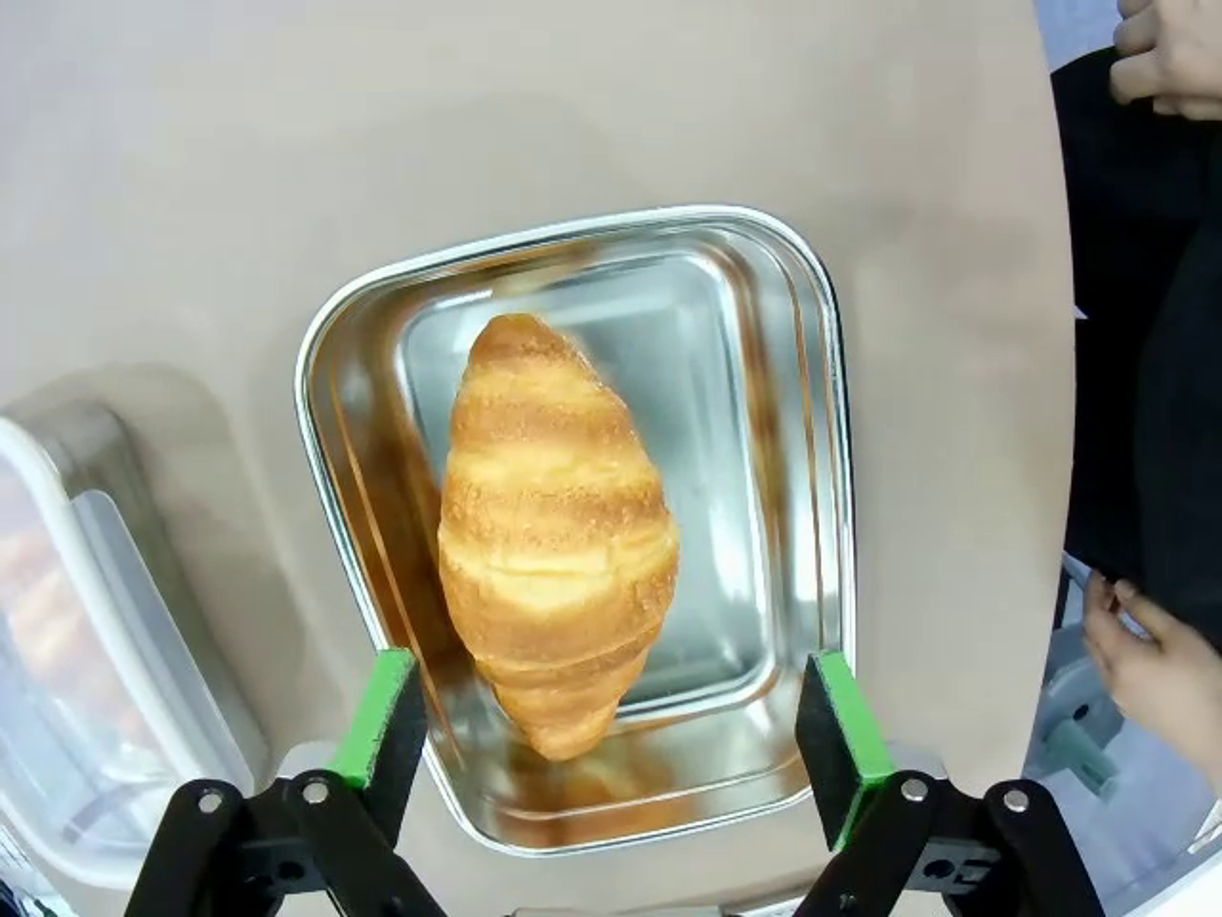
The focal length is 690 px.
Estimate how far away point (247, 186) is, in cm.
18.0
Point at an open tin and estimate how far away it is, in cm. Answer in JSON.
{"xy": [718, 421], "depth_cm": 21.4}
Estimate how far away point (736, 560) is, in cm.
23.1
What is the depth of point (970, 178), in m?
0.196
